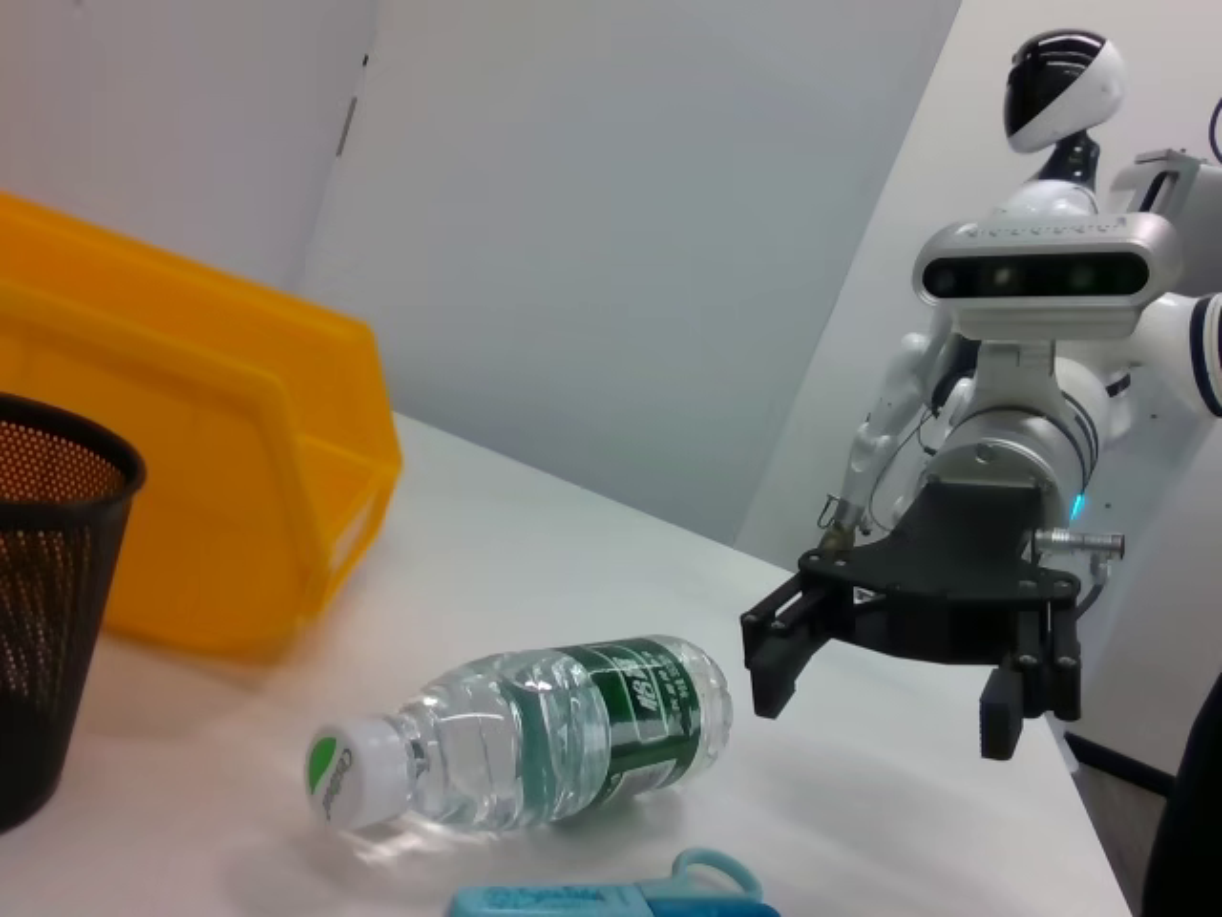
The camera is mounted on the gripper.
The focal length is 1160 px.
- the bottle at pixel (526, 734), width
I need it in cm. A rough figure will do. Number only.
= 6
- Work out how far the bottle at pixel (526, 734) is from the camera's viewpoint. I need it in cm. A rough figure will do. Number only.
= 39
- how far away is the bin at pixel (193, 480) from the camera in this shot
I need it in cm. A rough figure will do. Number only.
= 42
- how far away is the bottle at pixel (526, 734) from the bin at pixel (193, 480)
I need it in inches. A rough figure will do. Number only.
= 6
